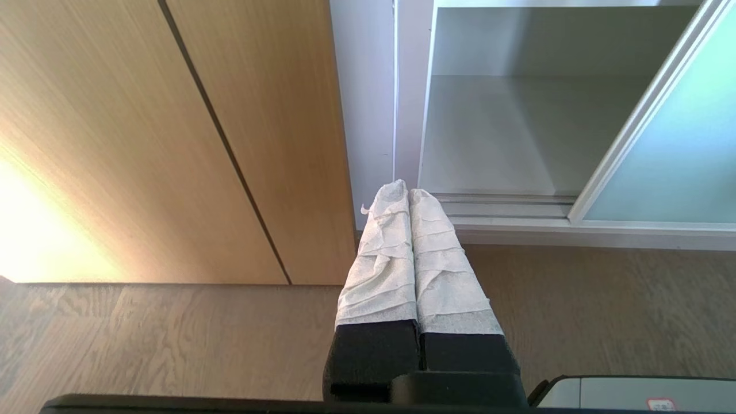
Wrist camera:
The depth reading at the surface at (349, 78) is 553 millimetres.
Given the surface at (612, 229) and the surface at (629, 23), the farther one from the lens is the surface at (629, 23).
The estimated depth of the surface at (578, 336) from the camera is 781 millimetres.
